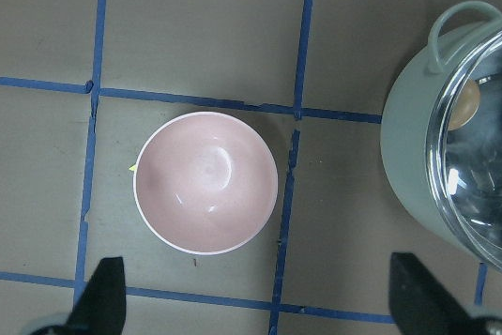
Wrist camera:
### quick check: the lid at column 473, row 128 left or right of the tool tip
right

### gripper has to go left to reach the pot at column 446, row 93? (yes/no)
No.

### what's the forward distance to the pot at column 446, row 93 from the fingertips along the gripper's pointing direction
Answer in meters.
0.224 m or so.

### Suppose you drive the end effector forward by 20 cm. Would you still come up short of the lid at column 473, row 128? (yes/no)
Yes.

